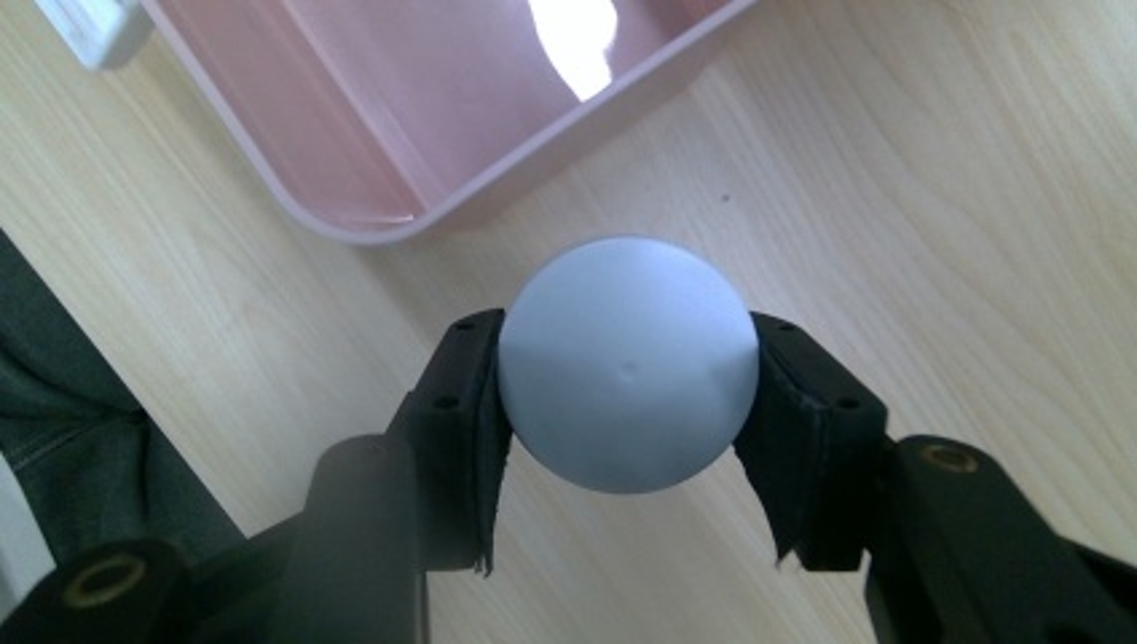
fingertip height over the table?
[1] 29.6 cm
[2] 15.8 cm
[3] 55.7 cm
[2]

